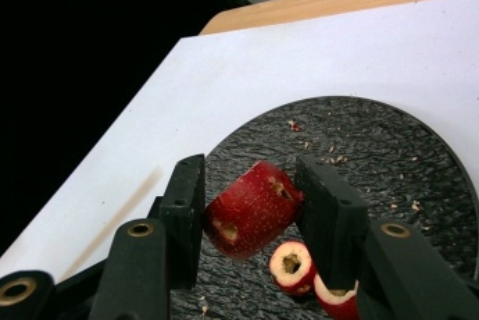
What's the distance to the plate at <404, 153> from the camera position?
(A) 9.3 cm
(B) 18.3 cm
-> B
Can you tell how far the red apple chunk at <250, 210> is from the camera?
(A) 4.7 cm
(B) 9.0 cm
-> B
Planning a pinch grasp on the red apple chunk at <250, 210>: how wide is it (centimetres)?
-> 2.1 cm.
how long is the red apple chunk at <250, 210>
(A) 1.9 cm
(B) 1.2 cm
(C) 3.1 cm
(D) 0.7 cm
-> C
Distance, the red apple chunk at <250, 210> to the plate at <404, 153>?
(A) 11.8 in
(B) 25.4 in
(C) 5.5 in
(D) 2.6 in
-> C
